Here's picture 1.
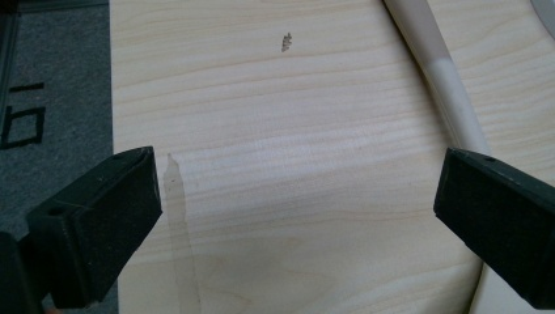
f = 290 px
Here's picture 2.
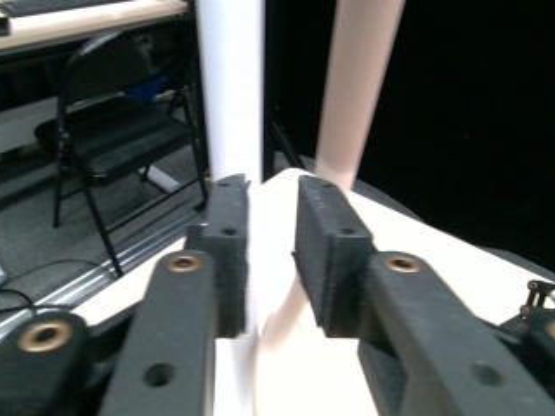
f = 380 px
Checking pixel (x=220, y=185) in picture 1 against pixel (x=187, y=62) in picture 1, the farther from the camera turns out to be pixel (x=187, y=62) in picture 1.
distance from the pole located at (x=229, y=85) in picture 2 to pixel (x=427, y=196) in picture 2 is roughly 136 cm
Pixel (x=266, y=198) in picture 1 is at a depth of 15 cm.
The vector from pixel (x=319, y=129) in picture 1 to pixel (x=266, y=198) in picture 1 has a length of 5 cm.
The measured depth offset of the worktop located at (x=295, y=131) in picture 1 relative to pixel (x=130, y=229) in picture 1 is 9 cm.
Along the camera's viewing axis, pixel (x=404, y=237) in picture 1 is 15 cm out.
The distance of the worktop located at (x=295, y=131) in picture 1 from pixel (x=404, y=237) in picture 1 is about 8 cm.
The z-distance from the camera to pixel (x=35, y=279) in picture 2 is 121 cm.
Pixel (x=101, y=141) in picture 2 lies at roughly 112 cm from the camera.
